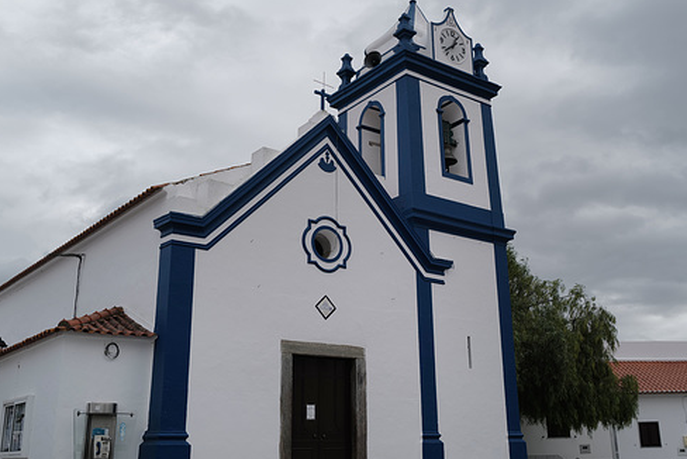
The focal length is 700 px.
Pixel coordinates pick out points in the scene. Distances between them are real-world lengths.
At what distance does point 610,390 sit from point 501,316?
762 centimetres

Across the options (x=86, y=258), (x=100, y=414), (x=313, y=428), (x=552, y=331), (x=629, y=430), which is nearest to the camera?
(x=100, y=414)

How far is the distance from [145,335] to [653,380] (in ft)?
81.1

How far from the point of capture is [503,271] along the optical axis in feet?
50.2

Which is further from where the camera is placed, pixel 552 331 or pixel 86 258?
pixel 552 331

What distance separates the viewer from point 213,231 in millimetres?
11070

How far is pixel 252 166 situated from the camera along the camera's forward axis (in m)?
12.0

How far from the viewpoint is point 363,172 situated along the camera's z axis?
13240mm

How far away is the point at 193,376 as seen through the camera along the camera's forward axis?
10.3m

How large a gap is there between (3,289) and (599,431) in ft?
71.2

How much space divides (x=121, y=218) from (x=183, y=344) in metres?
3.52

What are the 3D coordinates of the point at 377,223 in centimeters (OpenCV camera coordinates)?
(65, -12, 1326)

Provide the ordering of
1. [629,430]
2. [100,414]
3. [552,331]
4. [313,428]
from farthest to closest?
[629,430] → [552,331] → [313,428] → [100,414]

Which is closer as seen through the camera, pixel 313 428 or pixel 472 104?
pixel 313 428

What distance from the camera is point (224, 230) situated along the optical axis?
36.7 feet

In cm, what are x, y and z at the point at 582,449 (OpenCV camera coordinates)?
(933, 861, 2712)

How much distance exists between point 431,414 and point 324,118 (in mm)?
5773

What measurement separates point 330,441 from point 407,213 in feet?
16.0

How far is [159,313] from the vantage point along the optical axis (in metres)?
10.6

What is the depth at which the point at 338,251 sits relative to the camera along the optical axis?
12489 millimetres

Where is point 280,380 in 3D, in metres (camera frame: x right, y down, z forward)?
(-0.99, 2.40, 11.13)

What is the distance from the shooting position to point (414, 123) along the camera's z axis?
15088mm

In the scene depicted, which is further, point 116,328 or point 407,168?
point 407,168
